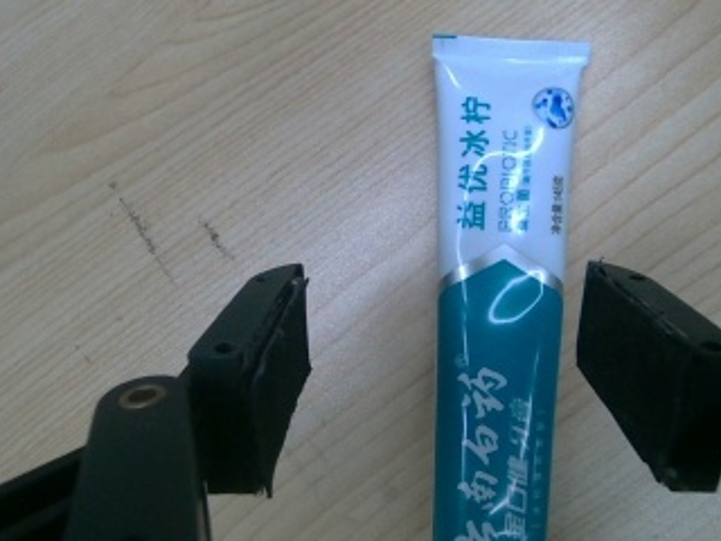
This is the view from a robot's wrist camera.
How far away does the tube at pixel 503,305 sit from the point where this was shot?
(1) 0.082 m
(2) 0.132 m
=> 2
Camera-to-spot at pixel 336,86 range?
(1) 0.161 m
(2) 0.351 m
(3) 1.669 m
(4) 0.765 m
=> 1
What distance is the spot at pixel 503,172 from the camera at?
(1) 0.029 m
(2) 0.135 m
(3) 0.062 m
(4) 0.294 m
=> 2
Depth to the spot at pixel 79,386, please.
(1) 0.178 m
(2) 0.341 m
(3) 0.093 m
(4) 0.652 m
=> 1
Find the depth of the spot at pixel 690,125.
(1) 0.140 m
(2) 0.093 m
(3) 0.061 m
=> 1
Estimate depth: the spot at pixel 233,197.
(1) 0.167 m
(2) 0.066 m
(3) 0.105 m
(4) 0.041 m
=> 1
